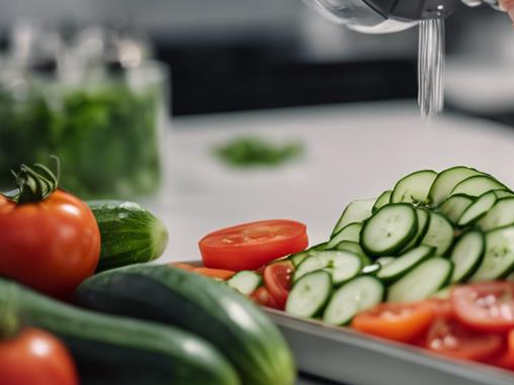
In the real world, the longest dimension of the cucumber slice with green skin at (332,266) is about 4.1 cm.
